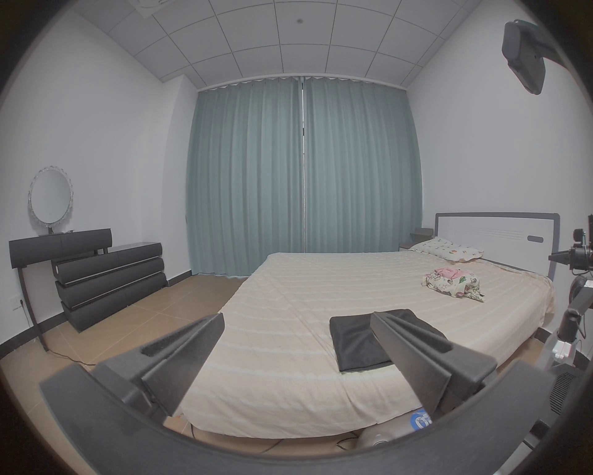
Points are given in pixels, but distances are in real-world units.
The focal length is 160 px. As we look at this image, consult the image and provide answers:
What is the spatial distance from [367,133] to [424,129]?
2.807 feet

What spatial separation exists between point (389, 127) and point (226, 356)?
276.9 cm

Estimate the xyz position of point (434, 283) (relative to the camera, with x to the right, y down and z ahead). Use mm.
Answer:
(710, 233, 644)

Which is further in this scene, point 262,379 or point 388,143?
point 388,143

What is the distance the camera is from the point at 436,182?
154.9cm

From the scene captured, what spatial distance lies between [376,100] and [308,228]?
2.155 metres

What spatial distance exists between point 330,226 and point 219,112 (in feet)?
7.418

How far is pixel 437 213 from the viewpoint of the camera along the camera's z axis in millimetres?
1558

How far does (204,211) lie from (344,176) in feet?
6.157

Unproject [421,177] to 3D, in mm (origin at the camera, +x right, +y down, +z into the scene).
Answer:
(1777, -845, 1824)

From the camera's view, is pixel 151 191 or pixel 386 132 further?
pixel 386 132

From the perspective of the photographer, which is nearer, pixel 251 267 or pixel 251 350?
pixel 251 350

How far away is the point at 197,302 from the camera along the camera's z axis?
132.0cm

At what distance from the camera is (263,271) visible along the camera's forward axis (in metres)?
1.061

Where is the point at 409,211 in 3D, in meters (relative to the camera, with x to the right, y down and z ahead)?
(1.579, -0.365, 1.913)

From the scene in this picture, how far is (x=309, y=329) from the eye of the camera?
45.7 cm

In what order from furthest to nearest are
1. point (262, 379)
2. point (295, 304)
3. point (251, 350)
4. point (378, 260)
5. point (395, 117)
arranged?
1. point (395, 117)
2. point (378, 260)
3. point (295, 304)
4. point (251, 350)
5. point (262, 379)

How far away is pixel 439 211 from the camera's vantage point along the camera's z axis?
5.094ft

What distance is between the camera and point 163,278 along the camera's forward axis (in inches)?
60.26

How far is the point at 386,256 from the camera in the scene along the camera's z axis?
142.9cm

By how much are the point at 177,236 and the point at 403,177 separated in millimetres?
3110

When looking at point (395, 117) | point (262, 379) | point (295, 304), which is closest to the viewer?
point (262, 379)

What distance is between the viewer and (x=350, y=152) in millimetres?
1843
